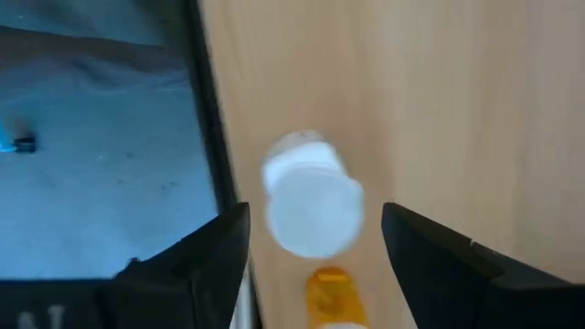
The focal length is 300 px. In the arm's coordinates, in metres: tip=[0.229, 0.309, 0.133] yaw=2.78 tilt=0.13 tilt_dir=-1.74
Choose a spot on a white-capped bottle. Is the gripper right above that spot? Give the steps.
White-capped bottle: at (311, 203)
Going straight down, the gripper lands at: (320, 203)
Error right in the picture: about -0.003 m
Error up in the picture: about 0.000 m
Picture right, in the arm's axes = (cos(yaw), sin(yaw)) = (cos(2.78), sin(2.78)) = (-0.935, 0.354)
Picture up, in the arm's axes = (-sin(yaw), cos(yaw)) = (-0.354, -0.935)
Move = error right * picture right + error up * picture up = -0.003 * (-0.935, 0.354) + 0.000 * (-0.354, -0.935) = (0.003, -0.001) m
Goal = tip + move = (0.229, 0.309) + (0.003, -0.001) = (0.232, 0.308) m
Length of the move = sqrt(0.003^2 + (-0.001)^2) = 0.003 m
Lined up (within 0.02 m)? 0.003 < 0.02, so yes
